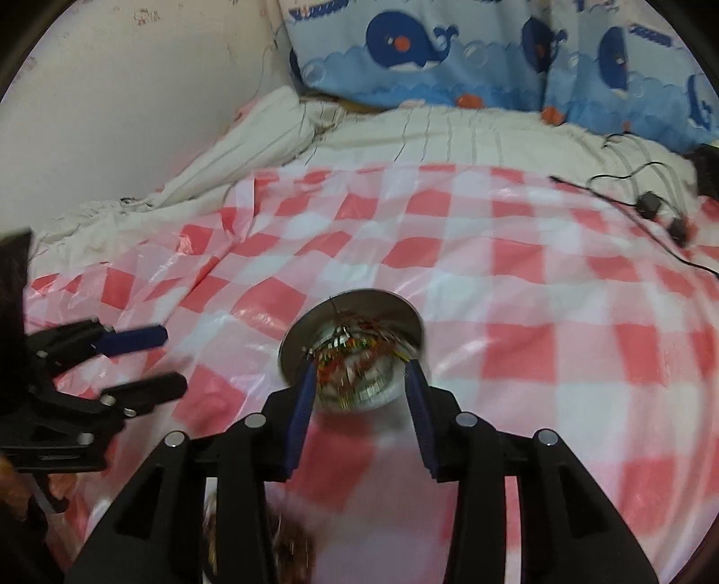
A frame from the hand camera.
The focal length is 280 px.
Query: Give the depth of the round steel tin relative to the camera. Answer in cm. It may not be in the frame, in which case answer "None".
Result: Around 19.7 centimeters.
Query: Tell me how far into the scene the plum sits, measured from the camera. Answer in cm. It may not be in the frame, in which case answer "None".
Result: None
